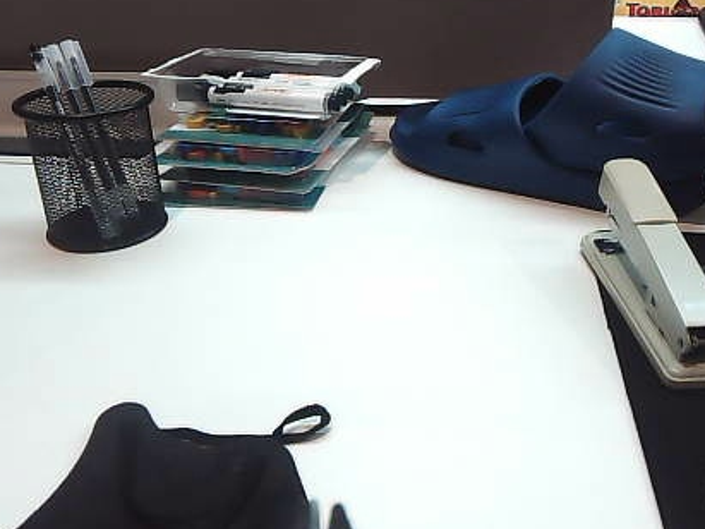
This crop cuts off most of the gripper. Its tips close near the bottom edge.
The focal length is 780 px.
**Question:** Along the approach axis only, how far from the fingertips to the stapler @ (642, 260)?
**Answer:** Something like 30 cm.

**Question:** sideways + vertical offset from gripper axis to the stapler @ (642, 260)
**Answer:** Move the gripper 14 cm to the right and 16 cm down.

